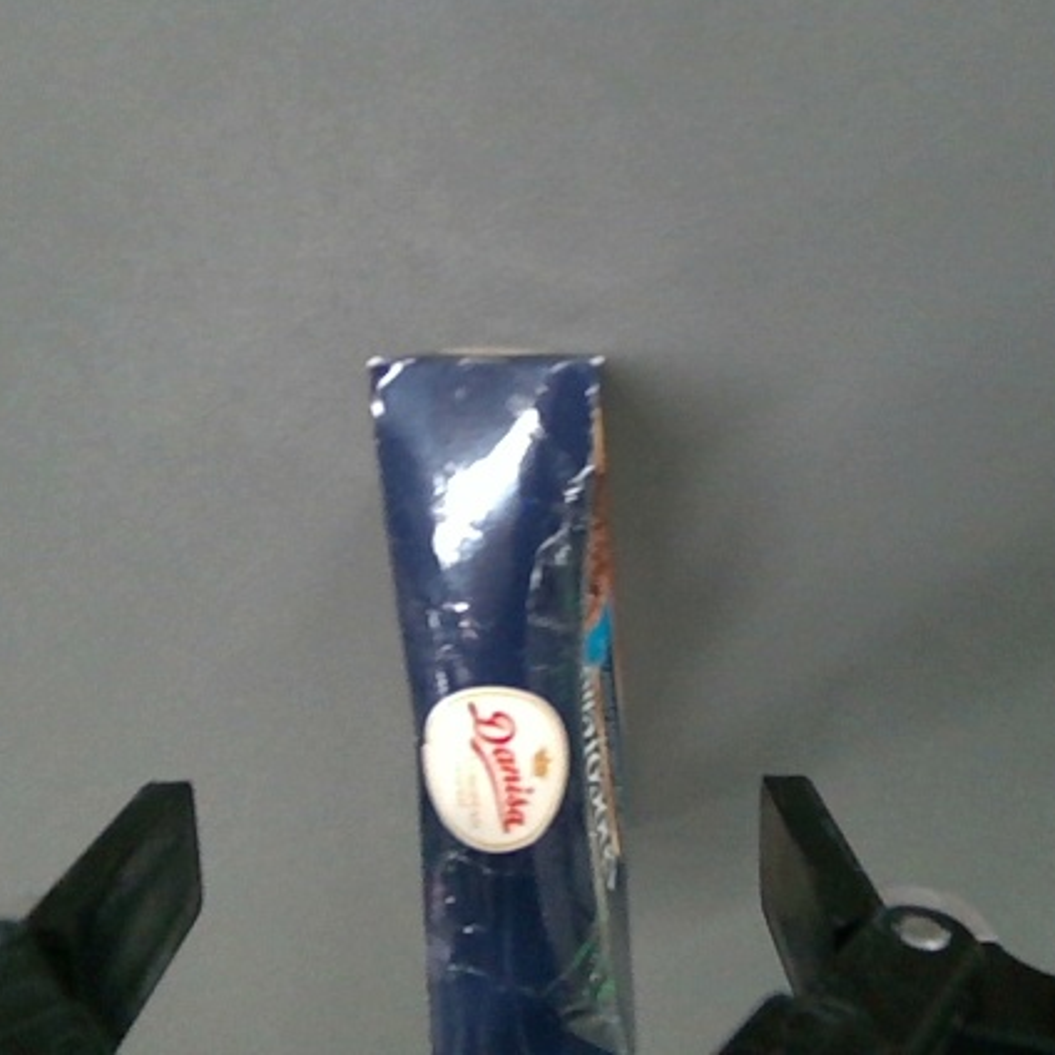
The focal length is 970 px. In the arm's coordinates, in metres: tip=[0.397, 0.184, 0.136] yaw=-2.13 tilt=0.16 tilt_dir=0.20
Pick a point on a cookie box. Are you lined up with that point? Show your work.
Cookie box: pixel (513, 705)
Spot straight below the gripper: (489, 742)
Gap right in the image ~ 0.005 m
Gap up in the image ~ 0.007 m
Image right, in the arm's axes = (cos(yaw), sin(yaw)) = (cos(-2.13), sin(-2.13)) = (-0.531, -0.848)
Image up, in the arm's axes = (-sin(yaw), cos(yaw)) = (0.848, -0.531)
Move = gap right * image right + gap up * image up = 0.005 * (-0.531, -0.848) + 0.007 * (0.848, -0.531) = (0.003, -0.008) m
New position = tip + move = (0.397, 0.184) + (0.003, -0.008) = (0.400, 0.176) m
Length of the move = sqrt(0.003**2 + (-0.008)**2) = 0.009 m
Lined up (within 0.02 m)? 0.009 < 0.02, so yes
